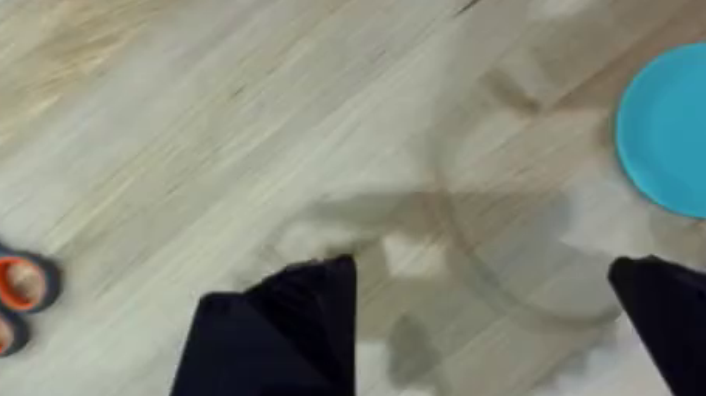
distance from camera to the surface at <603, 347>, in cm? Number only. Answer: 36.4
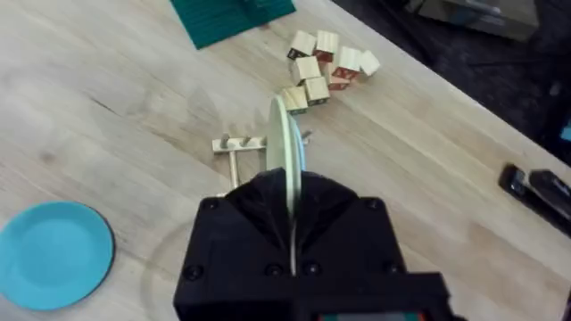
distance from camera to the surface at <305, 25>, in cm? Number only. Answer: 48.6
